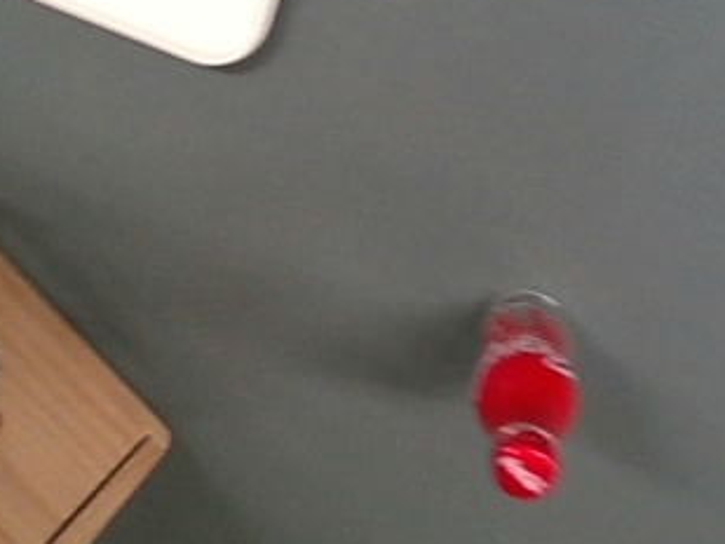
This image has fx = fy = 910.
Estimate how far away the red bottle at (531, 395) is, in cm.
46.0
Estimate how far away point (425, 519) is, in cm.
61.3
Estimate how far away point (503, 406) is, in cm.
43.6
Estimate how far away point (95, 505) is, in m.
0.509
